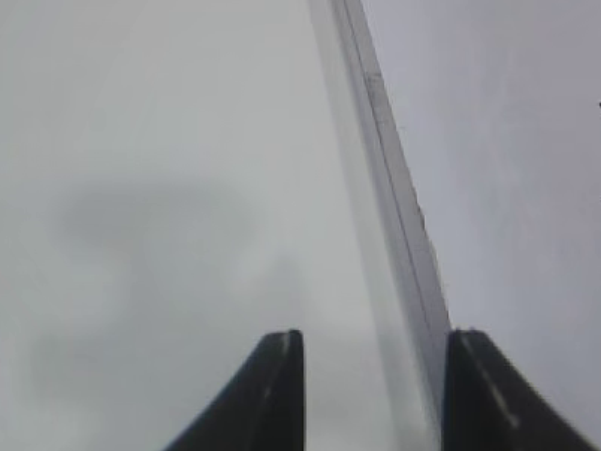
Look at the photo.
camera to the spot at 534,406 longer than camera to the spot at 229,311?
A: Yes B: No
B

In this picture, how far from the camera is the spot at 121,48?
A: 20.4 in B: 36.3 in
A

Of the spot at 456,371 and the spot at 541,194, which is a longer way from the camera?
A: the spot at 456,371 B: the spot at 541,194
B

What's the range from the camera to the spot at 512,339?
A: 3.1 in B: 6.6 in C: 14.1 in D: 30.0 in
C

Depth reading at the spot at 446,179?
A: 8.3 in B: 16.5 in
B

